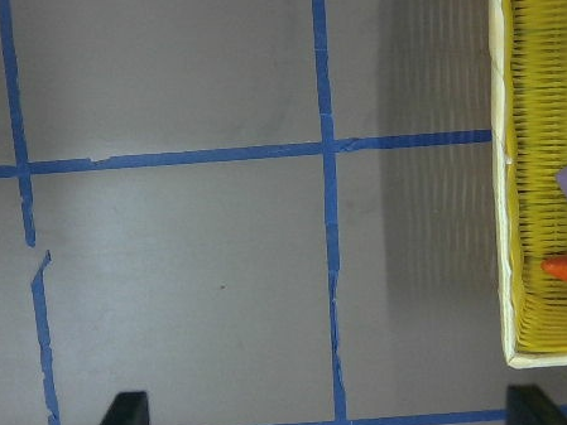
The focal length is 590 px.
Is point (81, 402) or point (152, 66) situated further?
point (81, 402)

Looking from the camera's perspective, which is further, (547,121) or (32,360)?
(32,360)

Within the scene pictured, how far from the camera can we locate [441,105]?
0.461 metres

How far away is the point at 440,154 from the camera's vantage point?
0.468 m

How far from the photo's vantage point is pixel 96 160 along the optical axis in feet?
1.530

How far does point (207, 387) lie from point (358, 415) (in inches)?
5.13

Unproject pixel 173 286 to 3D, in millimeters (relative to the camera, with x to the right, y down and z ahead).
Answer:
(-91, 61, 486)

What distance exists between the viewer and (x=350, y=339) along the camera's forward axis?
495 mm

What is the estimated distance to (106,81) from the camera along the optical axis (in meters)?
0.455

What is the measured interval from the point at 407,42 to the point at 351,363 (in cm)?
26.7

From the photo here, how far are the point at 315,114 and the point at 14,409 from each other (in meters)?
0.357

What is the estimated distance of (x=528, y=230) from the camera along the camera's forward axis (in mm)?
465

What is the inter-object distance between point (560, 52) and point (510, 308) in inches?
7.93

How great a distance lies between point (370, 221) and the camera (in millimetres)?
477

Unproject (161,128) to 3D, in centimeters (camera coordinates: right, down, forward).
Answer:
(-9.7, -6.7, 46.2)

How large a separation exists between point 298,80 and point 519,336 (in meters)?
0.251

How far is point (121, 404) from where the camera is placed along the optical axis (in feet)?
0.454

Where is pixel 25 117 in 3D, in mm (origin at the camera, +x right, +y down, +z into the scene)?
(-204, -75, 460)

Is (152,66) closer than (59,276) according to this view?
Yes

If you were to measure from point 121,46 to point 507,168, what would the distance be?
0.300 m

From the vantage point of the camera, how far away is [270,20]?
448 mm
